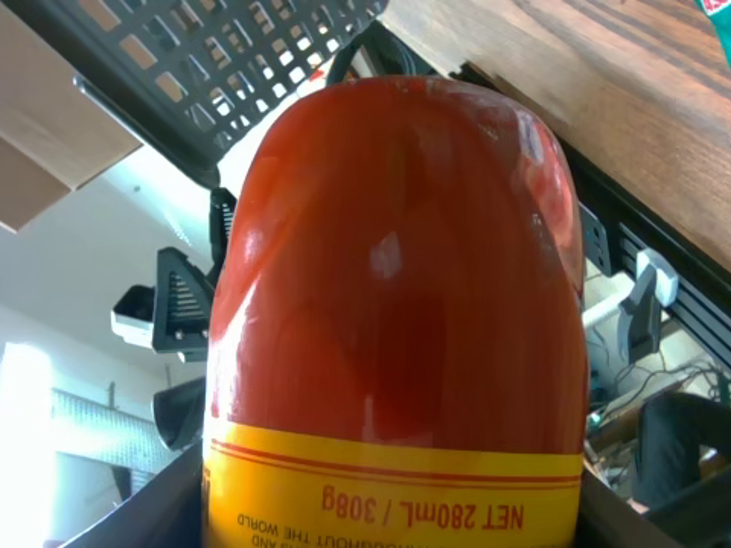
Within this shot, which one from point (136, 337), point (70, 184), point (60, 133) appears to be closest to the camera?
point (136, 337)

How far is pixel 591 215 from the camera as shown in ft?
1.066

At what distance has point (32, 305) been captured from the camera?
8.194 ft

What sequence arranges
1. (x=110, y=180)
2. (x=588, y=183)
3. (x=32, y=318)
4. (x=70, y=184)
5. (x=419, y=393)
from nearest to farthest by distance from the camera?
(x=419, y=393)
(x=588, y=183)
(x=70, y=184)
(x=110, y=180)
(x=32, y=318)

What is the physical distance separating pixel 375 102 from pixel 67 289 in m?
2.890

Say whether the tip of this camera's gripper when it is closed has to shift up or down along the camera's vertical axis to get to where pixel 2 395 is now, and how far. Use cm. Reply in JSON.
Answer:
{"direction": "down", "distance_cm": 41.7}

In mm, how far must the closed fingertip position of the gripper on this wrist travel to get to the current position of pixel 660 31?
214

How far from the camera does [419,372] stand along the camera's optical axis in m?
0.061

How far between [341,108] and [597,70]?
0.819 feet

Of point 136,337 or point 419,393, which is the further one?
point 136,337

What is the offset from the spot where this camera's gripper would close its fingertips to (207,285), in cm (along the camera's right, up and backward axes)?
(-11.2, 2.7, -25.1)

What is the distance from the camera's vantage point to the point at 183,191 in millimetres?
2491

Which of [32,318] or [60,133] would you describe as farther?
[32,318]

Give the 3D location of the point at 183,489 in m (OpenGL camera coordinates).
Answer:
(-0.026, -0.030, -0.070)

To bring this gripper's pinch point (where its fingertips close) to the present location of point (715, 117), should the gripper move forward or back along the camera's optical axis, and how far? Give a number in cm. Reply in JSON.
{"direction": "forward", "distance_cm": 10.8}

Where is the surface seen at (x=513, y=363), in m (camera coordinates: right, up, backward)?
(0.019, -0.011, -0.063)

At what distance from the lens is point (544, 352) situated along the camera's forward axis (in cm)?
6.5

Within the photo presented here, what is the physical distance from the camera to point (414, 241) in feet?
0.212

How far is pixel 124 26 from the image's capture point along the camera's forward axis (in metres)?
0.357

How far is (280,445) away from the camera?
0.207 feet

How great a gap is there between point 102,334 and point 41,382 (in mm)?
775

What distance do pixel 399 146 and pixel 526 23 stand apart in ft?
0.979

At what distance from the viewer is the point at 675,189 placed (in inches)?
10.34

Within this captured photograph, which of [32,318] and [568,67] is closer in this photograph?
[568,67]

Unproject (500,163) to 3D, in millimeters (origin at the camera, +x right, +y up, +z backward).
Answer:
(19, 16, -70)

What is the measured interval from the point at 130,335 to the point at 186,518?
37.2 centimetres

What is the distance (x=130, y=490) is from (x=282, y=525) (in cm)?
288.1
